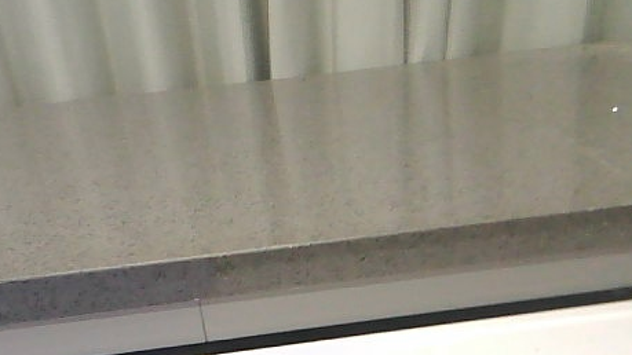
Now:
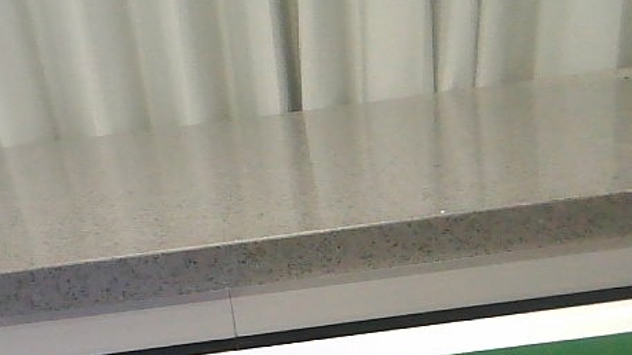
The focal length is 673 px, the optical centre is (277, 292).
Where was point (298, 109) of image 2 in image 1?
[266, 77]
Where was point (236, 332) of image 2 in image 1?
[206, 336]
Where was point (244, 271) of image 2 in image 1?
[214, 283]
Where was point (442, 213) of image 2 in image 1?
[409, 229]
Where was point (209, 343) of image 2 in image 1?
[179, 348]
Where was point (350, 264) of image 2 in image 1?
[318, 276]
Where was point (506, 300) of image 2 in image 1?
[467, 307]
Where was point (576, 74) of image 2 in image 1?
[545, 50]
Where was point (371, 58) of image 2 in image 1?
[341, 29]
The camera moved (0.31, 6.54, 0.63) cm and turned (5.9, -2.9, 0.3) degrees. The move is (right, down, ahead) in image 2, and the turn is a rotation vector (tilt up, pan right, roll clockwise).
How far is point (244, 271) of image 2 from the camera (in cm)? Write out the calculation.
Same point in image 1: (214, 283)
Lens distortion: small
With the camera's turn undone = (214, 283) rotated by (-5.9, 2.9, -0.3) degrees = (248, 353)
Parallax in y = 353 - 271 = 82 px
Pixels from centre = 353 - 292 = 61 px
Depth = (focal length * move down - pixels from centre * move ahead) / parallax = (673 * 6.54 - 61 * 0.63) / 82 = (4401.42 - 38.43) / 82 = 4362.99 / 82 = 53.2 cm
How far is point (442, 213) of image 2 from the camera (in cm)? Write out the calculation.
Same point in image 1: (409, 229)
Lens distortion: small
With the camera's turn undone = (409, 229) rotated by (-5.9, 2.9, -0.3) degrees = (444, 297)
Parallax in y = 297 - 213 = 84 px
Pixels from centre = 297 - 292 = 5 px
Depth = (focal length * move down - pixels from centre * move ahead) / parallax = (673 * 6.54 - 5 * 0.63) / 84 = (4401.42 - 3.15) / 84 = 4398.27 / 84 = 52.4 cm
